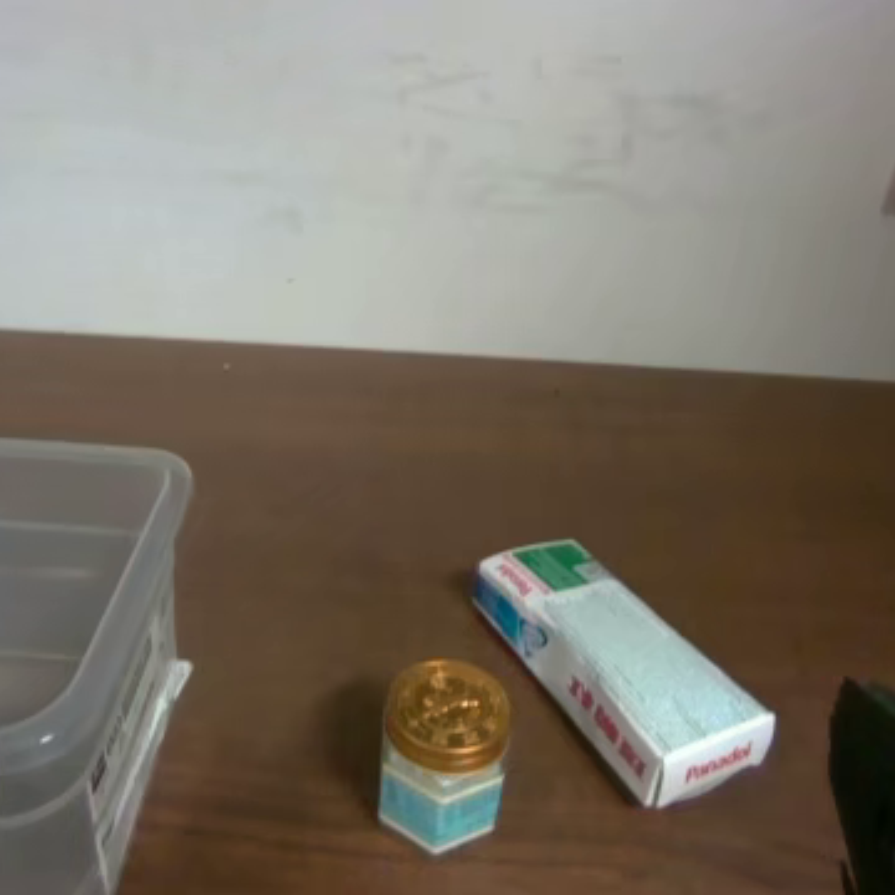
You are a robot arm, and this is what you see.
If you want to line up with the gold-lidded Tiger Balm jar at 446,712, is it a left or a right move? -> Right
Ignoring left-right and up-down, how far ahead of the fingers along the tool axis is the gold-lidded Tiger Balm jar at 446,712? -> 4.8 inches
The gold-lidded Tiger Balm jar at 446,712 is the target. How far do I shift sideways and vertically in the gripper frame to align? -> Right: 0.8 inches and down: 4.3 inches
